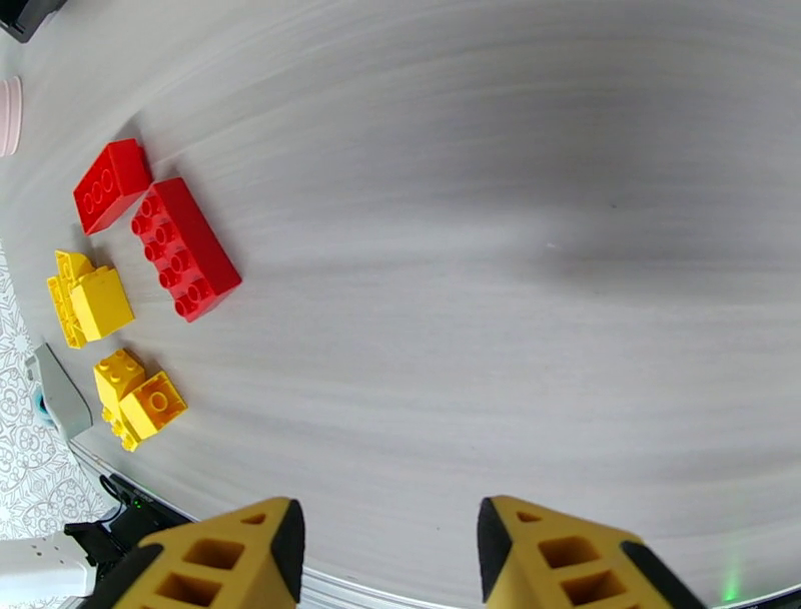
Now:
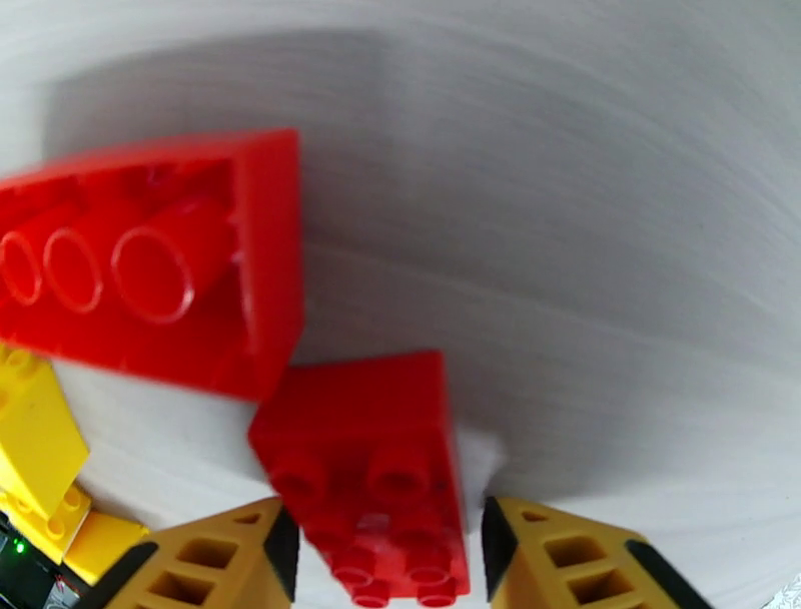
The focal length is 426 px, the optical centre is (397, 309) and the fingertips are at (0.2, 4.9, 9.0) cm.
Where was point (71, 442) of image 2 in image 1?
[124, 308]
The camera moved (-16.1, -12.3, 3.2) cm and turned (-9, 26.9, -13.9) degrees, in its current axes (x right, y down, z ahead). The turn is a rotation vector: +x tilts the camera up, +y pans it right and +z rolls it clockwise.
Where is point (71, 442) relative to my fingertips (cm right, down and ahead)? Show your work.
Same point in image 1: (124, 308)
Lens distortion: too large to triangulate
Depth by eye ≈ 9.3 cm
Right of the camera ≈ -10.0 cm
Down from the camera ≈ 4.1 cm
From the fingertips = (right, down, depth) - fingertips = (-10.0, 4.1, 9.3) - (0.2, 4.9, 9.0) = (-10.2, -0.8, 0.3) cm
Would closing now pinch that exact spot? no
